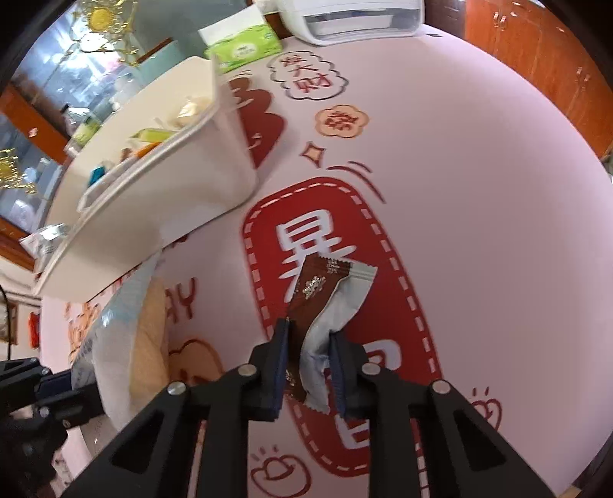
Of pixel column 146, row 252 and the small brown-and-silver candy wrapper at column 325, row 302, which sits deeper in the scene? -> Pixel column 146, row 252 is deeper.
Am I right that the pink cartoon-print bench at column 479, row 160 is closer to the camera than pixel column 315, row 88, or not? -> yes
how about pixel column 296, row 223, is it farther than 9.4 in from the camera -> no
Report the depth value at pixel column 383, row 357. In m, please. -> About 0.123 m from the camera.
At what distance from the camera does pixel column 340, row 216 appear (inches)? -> Close to 6.2 in.
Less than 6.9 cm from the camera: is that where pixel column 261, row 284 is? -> no
